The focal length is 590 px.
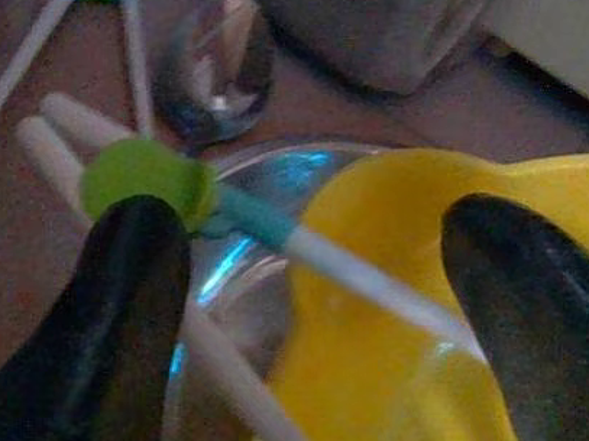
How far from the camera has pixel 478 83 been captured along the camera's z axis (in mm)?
303

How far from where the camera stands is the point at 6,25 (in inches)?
8.06

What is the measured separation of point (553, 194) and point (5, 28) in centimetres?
18.5

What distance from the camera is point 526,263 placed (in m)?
0.080

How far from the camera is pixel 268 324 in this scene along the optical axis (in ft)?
0.510

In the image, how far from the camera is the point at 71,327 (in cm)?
6.8

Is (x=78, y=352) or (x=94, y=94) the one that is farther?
(x=94, y=94)

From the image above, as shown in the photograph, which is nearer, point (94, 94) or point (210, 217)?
point (210, 217)

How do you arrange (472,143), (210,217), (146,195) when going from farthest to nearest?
(472,143) > (210,217) > (146,195)

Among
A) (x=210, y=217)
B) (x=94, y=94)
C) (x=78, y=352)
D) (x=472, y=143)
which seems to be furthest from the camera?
(x=472, y=143)

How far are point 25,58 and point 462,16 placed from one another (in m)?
0.164

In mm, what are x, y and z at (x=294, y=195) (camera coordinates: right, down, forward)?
(0, -8, 199)

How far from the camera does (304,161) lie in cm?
20.8

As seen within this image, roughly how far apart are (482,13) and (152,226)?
211mm

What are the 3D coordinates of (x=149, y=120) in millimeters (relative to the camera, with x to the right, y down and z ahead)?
(-48, -33, 196)

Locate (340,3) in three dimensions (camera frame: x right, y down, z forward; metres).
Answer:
(0.018, -0.085, 0.230)

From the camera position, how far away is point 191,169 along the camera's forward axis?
0.420 feet

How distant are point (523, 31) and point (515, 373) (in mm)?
260

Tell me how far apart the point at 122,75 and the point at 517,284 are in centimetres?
16.9

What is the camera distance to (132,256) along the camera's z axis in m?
0.080

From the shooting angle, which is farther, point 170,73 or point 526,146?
point 526,146

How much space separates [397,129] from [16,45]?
0.493 feet

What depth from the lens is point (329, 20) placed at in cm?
23.7
